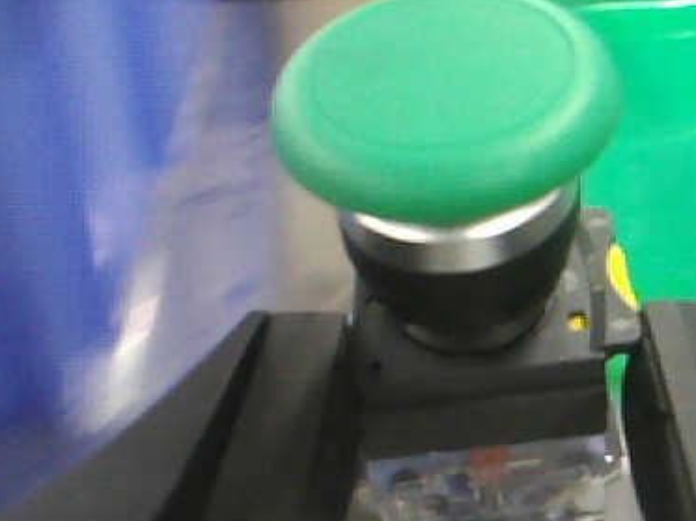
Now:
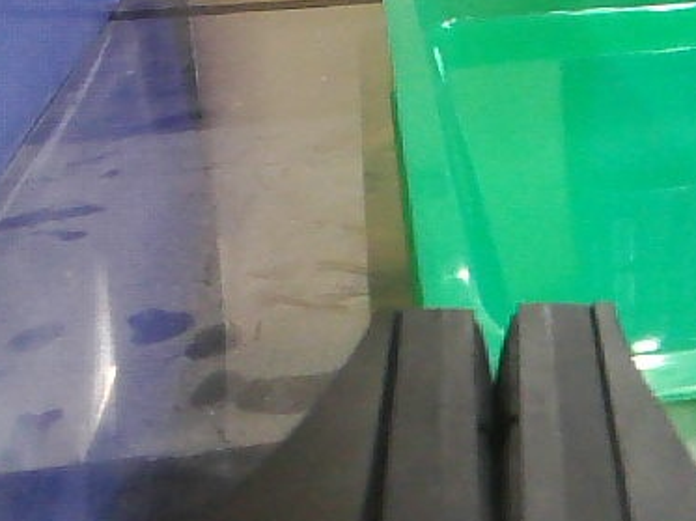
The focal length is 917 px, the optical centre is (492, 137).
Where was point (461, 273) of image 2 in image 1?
hidden
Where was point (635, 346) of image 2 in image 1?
hidden
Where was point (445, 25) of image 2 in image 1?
hidden
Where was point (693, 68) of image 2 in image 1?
out of view
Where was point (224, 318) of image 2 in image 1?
hidden
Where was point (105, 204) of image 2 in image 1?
[266, 178]
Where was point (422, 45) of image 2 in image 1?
hidden
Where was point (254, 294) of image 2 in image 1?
hidden
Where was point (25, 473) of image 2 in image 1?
hidden
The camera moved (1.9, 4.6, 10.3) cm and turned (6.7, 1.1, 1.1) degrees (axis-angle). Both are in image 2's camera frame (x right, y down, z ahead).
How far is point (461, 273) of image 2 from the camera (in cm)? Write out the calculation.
Same point in image 1: hidden, so can't triangulate
Depth by eye ≈ 21.6 cm
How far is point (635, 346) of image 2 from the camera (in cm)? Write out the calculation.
Same point in image 1: hidden, so can't triangulate
Depth by eye ≈ 23.6 cm
